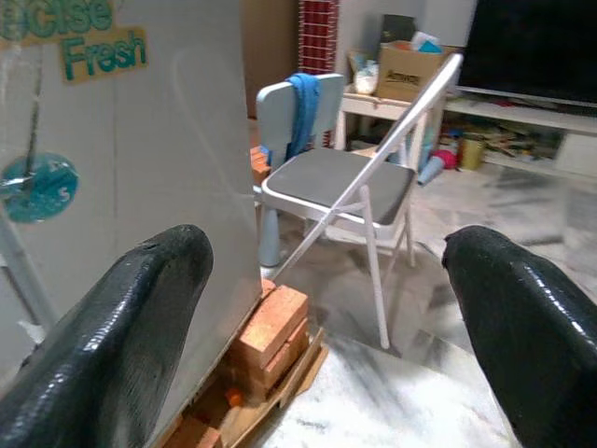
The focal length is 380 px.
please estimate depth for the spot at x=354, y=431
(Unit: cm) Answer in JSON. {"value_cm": 86.8}
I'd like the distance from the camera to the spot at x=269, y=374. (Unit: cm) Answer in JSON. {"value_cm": 86.2}
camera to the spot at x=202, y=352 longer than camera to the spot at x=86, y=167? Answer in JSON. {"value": true}
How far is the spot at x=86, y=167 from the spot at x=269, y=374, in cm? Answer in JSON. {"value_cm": 63.0}
